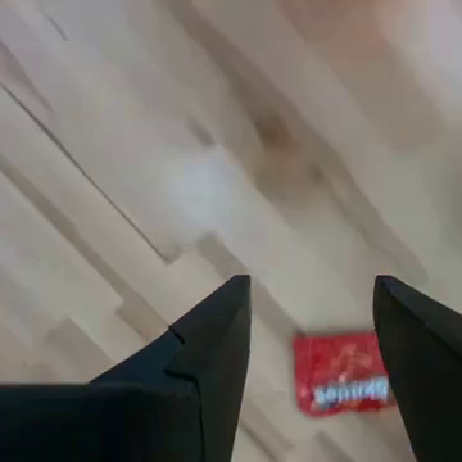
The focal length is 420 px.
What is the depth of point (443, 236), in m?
0.310
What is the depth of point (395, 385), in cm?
9.4
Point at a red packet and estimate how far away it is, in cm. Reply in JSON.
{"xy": [340, 375], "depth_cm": 32.0}
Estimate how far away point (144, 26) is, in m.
0.276
